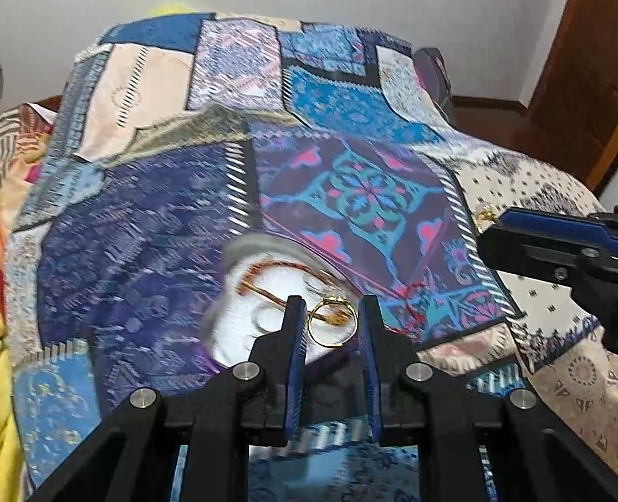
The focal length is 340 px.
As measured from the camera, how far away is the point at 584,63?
3.980 ft

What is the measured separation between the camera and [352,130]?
1.693ft

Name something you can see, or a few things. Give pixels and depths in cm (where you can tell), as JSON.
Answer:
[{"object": "gold ring", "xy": [331, 325]}, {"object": "white round dish", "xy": [244, 307], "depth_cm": 19.7}, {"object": "reddish-brown beaded bracelet", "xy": [272, 271]}]

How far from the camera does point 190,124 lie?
0.407 meters

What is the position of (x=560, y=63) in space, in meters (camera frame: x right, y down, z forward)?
(1.494, -1.098, 1.388)

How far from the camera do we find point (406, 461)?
15.8 cm

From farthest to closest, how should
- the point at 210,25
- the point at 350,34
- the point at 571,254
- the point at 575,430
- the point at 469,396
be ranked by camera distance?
the point at 350,34, the point at 210,25, the point at 575,430, the point at 571,254, the point at 469,396

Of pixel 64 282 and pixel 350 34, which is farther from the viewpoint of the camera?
pixel 350 34

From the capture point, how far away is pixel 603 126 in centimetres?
120.0

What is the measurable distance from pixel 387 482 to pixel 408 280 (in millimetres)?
155

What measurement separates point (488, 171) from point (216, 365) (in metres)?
0.347

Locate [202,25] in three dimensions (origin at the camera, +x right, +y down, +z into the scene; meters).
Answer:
(-0.241, -0.475, 0.590)

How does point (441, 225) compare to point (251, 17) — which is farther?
point (251, 17)

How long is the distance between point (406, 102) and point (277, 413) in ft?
2.362

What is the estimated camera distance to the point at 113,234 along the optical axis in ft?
0.769

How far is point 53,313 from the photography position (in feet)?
0.694

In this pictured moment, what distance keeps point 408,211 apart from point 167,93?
45.5 cm

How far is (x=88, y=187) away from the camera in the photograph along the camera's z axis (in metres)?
0.280
